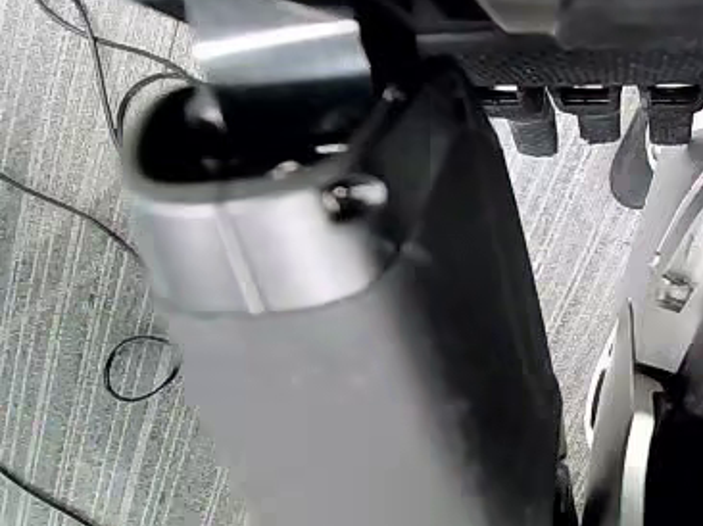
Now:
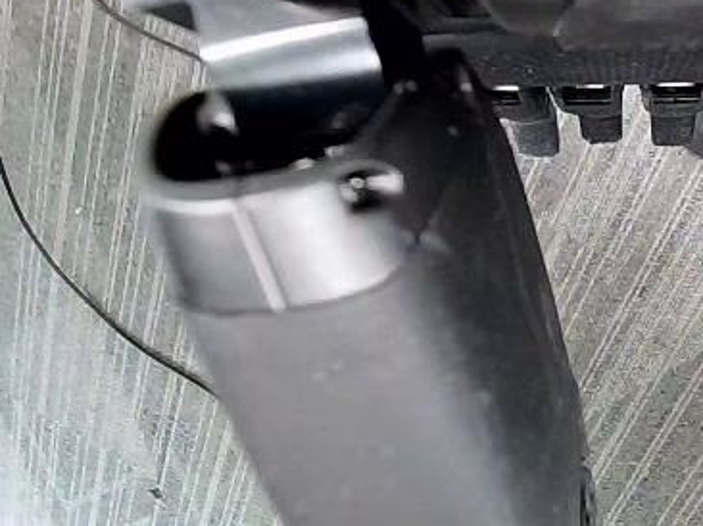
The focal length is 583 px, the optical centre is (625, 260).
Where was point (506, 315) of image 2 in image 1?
on the gripper
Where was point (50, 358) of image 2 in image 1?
out of view
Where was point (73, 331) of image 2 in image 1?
out of view
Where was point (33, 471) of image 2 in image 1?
out of view
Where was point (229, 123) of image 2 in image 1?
on the gripper
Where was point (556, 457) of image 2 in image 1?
on the gripper
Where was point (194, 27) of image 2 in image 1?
on the gripper
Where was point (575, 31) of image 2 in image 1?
on the gripper
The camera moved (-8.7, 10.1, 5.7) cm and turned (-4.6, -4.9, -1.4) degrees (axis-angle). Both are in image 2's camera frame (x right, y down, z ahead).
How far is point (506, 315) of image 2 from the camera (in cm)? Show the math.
In image 1: it moves with the camera, so can't triangulate
Estimated depth ≈ 6.3 cm
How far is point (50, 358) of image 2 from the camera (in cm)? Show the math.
In image 1: out of view, so can't triangulate
Estimated depth ≈ 88.9 cm
